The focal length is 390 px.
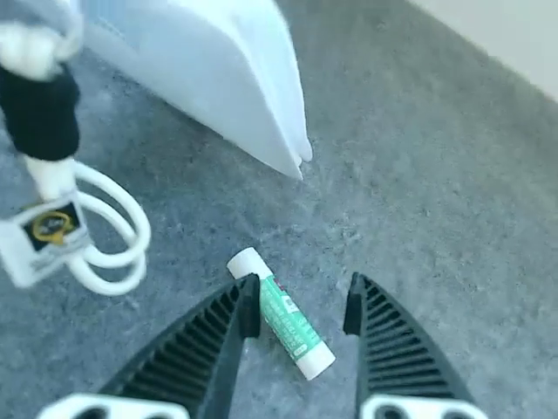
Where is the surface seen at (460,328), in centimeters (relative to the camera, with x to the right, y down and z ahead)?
(11.2, 7.7, 25.7)

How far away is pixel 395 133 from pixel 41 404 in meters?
0.297

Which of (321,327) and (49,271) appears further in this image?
(321,327)

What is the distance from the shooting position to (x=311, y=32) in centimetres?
36.7

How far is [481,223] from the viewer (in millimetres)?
301

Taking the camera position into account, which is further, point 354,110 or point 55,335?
point 354,110

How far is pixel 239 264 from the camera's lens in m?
0.236

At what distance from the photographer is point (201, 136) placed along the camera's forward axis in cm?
28.8

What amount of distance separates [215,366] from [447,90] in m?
0.354

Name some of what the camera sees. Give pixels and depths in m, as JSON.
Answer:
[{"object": "glue stick", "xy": [281, 326], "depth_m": 0.221}]

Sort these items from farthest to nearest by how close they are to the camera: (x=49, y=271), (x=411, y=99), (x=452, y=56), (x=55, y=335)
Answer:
(x=452, y=56)
(x=411, y=99)
(x=55, y=335)
(x=49, y=271)

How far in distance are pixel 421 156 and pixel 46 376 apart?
0.291m

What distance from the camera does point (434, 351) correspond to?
0.092 meters

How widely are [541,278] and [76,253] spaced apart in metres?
0.301

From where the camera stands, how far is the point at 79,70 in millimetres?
294

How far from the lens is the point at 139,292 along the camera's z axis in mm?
228

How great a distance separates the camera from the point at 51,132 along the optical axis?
0.364 ft

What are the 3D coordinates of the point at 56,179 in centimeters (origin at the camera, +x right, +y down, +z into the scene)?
(-7.2, -0.9, 12.1)
